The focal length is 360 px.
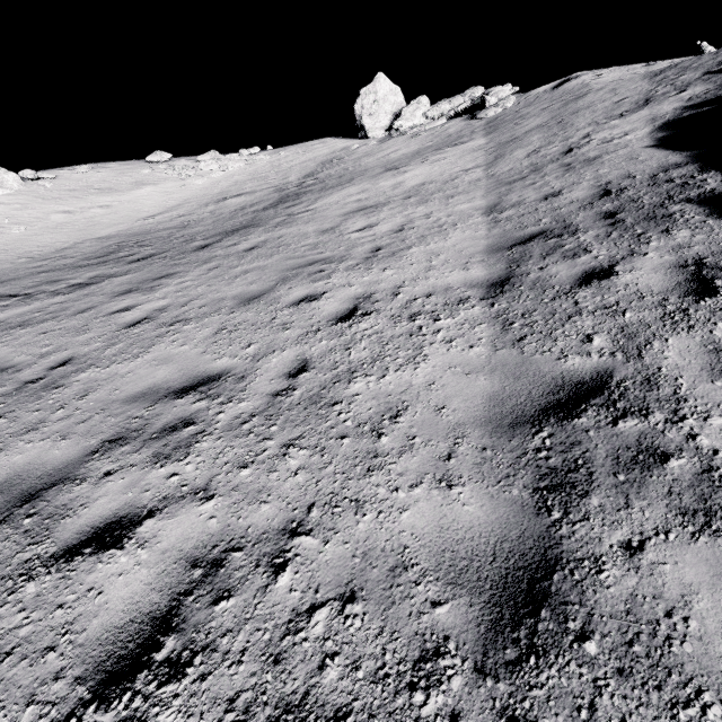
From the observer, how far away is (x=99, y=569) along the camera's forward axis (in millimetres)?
2545

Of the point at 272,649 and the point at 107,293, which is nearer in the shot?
the point at 272,649

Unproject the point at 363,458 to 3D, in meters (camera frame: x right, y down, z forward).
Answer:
(0.02, 0.82, 3.04)

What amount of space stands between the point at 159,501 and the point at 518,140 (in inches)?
568

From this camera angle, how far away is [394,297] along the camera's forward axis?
18.0 feet

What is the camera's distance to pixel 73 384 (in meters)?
4.98

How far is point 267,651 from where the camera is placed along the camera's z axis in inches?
77.8

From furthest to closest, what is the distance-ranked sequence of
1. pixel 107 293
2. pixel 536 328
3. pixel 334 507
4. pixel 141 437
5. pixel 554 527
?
pixel 107 293, pixel 536 328, pixel 141 437, pixel 334 507, pixel 554 527

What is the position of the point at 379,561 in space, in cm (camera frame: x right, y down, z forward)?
(12, 127, 229)

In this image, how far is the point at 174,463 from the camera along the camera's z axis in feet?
11.0

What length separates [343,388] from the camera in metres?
3.89

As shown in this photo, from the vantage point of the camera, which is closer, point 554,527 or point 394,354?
point 554,527

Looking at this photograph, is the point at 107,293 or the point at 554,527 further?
the point at 107,293

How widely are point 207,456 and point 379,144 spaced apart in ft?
68.1

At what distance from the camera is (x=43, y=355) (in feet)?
19.7

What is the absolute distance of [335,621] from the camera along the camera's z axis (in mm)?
2049

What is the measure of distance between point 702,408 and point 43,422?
21.6 feet

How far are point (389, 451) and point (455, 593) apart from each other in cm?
117

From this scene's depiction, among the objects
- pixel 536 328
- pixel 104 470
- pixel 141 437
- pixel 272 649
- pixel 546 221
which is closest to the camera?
pixel 272 649

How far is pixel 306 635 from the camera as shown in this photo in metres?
2.01

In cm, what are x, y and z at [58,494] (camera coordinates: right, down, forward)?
(-271, 120, 323)

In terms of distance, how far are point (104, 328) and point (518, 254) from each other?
737 cm

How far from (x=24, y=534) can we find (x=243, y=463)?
1.77m
